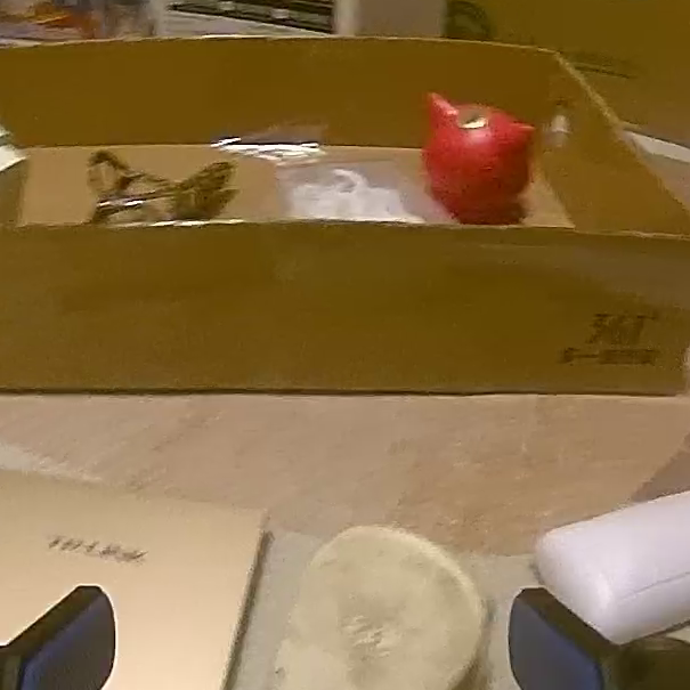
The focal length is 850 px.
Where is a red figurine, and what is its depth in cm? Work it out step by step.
Position in the image: (473, 154)
Edge pixels: (423, 156), (529, 165)
Span in the image = √((529 − 423)² + (165 − 156)²) = 106 px
Actual span ≈ 4.3 cm
Distance from the camera = focal length × actual span ÷ span in the image = 850 × 4.3 ÷ 106 = 34.5 cm
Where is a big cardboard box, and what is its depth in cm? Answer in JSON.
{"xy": [410, 308], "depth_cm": 26.3}
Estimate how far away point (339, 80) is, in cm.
41.9
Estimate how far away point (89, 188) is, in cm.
39.9
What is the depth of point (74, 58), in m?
0.404
